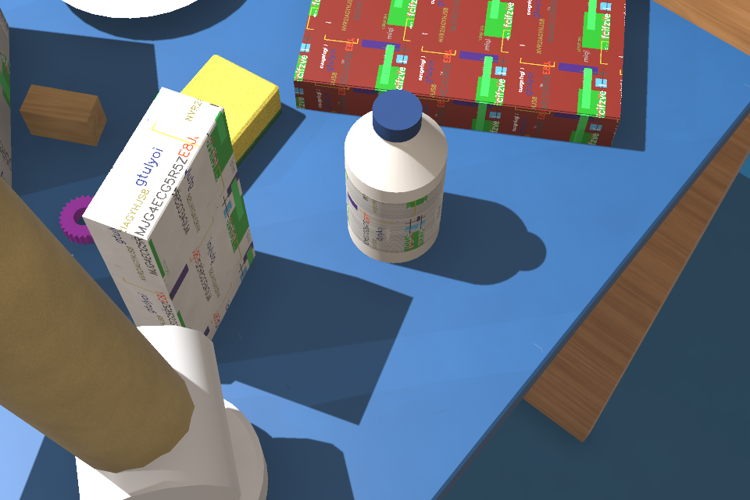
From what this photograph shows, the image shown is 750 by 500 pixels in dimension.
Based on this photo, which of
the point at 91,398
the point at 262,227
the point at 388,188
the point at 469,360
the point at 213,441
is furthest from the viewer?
the point at 262,227

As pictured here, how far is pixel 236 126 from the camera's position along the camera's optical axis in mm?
740

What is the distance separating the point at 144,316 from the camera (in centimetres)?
64.1

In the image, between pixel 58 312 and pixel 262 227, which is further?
pixel 262 227

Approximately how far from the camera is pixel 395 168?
63.6 centimetres

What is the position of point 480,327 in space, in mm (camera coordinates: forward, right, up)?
(702, 71, -52)

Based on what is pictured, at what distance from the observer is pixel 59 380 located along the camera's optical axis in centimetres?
40.7

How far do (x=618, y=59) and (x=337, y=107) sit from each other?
210mm

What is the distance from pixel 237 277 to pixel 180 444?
20.2cm

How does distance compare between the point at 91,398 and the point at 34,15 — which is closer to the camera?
the point at 91,398

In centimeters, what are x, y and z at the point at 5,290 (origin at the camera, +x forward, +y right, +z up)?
(35.0, -12.4, -1.4)

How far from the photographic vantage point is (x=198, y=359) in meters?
0.56

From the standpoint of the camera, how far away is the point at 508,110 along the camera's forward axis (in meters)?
0.75

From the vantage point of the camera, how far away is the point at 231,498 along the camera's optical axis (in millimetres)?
546

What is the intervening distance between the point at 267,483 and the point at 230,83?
29.1cm

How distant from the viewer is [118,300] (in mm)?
712

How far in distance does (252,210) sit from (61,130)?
0.15m
